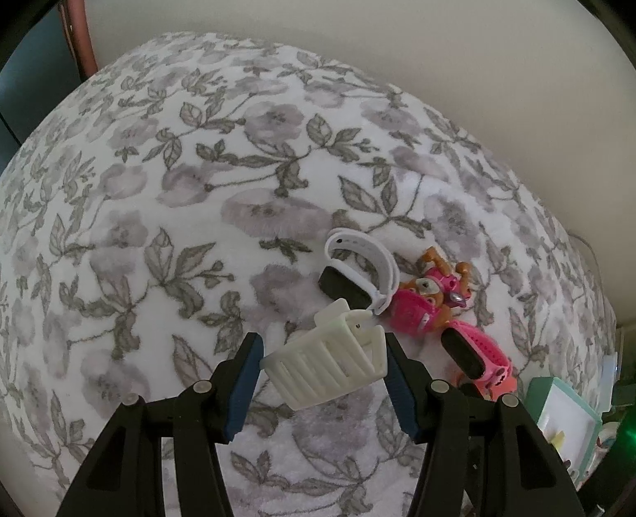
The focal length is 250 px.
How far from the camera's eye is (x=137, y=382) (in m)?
0.130

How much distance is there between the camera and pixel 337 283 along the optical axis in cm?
16.0

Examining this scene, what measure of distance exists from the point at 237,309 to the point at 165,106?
0.871 ft

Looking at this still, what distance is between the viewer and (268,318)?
0.164 meters

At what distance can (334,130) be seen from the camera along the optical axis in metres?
0.238

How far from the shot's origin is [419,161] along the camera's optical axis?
242 millimetres

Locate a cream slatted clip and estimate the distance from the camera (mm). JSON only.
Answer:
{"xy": [328, 361], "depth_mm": 94}

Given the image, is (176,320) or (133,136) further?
(133,136)

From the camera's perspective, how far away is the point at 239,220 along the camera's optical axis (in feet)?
0.587

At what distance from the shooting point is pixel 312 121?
9.43 inches

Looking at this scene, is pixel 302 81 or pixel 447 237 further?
pixel 302 81

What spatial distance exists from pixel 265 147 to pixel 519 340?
31.5 cm

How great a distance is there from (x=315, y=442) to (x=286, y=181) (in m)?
0.202

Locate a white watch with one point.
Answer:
[361, 266]

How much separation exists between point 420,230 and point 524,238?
166 millimetres

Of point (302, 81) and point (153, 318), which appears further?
point (302, 81)

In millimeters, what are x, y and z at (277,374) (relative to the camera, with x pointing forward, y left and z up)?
(103, 18, -51)

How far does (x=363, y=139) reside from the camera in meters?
0.239

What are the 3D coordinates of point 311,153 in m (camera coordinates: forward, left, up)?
(0.221, 0.006, 0.097)
